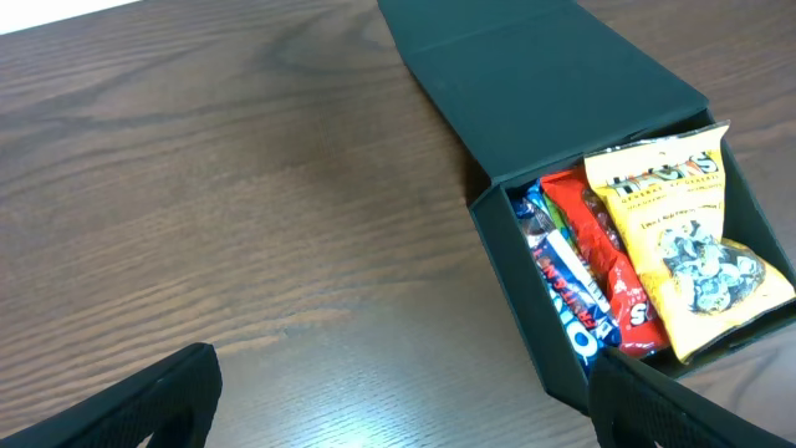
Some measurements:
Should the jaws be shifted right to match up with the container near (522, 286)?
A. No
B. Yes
B

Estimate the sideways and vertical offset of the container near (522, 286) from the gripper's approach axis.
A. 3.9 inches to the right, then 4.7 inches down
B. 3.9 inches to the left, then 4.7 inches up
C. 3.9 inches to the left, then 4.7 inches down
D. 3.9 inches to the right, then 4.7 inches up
A

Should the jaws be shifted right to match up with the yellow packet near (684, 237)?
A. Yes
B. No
A

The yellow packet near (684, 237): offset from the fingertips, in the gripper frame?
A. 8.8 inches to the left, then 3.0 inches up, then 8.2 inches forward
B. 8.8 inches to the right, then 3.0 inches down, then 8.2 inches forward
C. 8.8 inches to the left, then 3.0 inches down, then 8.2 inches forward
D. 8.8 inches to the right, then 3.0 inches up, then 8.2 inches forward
B

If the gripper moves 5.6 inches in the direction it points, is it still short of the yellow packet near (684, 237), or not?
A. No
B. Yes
B

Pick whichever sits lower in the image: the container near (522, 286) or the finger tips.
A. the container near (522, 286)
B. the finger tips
B

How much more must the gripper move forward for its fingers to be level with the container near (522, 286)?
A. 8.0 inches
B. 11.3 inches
A

